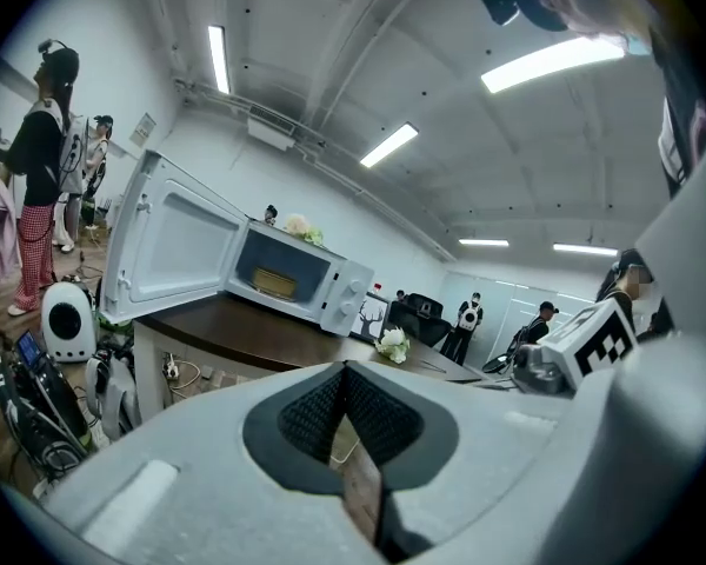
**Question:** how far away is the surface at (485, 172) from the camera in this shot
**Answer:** Approx. 2.54 meters.

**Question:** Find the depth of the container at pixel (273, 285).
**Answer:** Approx. 0.58 meters.

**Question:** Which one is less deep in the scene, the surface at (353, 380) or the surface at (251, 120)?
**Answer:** The surface at (353, 380).

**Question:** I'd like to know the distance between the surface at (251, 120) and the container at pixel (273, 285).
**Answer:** Approx. 3.72 meters.

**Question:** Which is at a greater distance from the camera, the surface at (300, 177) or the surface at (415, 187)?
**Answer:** The surface at (415, 187).

